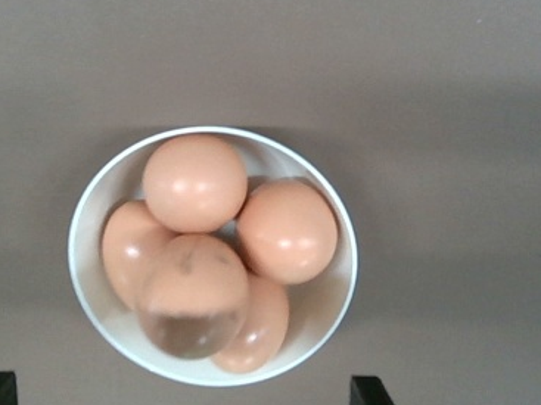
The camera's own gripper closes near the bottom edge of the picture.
How much do the fingers need to go left or right to get in line with the white bowl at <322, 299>? [centimeters] Positive means left.
-5.3
You're looking through the wrist camera. How would you move to aim straight at the orange-brown egg at <286, 226>? [centimeters] Positive means left and up.
-3.5, 3.4
How far ahead, along the approach direction, is the white bowl from the gripper fingers? [centimeters]
8.5
How far ahead of the fingertips is the orange-brown egg at <286, 226>, measured along the gripper's pointing direction? [centimeters]
6.5
